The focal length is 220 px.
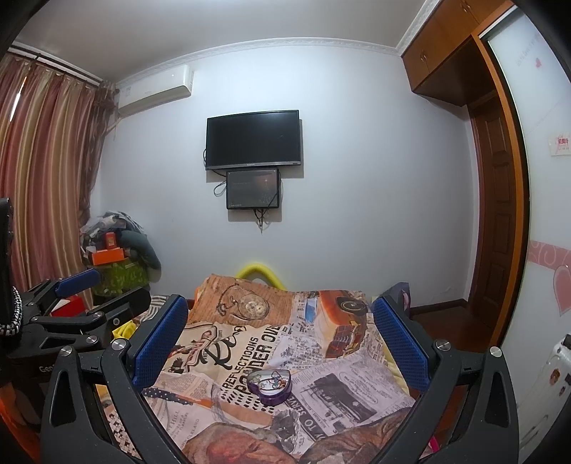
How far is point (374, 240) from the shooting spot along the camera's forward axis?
161.4 cm

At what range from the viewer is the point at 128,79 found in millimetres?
1559

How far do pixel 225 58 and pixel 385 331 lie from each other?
2.266 metres

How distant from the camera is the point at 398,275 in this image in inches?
64.40

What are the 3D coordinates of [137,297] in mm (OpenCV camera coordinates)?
(-97, 43, 127)

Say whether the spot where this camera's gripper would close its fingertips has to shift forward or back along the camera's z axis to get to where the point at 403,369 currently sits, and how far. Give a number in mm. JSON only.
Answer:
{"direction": "back", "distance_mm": 56}

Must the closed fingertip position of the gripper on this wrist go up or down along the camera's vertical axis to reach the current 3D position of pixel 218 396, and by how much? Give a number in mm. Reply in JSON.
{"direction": "down", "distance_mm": 294}

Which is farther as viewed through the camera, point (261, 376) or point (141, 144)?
point (141, 144)

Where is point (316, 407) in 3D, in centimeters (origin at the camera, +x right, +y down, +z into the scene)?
(7.5, 34.0, 33.8)

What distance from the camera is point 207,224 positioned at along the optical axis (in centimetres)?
170.7

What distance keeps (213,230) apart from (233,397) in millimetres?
1454

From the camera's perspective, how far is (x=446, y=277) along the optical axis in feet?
5.256

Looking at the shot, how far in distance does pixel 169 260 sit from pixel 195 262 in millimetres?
261

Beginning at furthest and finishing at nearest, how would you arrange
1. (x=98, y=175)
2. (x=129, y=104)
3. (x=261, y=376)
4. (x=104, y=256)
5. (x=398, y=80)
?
(x=98, y=175), (x=129, y=104), (x=398, y=80), (x=104, y=256), (x=261, y=376)

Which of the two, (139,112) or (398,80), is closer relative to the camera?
(398,80)

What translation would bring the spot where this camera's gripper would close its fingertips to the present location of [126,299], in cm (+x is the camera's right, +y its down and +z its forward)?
(-10.2, 0.6, -1.2)

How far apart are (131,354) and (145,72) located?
2701mm

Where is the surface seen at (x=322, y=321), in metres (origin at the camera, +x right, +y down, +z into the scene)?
(0.173, 0.331, 0.800)

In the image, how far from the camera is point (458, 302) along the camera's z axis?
1.605 meters

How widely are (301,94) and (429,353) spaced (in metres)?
1.880

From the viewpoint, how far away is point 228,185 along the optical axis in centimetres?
157.7

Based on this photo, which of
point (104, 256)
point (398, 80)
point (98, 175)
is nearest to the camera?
point (104, 256)

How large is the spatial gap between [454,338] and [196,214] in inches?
93.00

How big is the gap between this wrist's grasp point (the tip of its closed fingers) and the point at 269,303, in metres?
0.792

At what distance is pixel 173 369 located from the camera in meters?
0.444

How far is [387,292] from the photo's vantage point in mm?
1540

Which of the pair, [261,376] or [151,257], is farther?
[151,257]
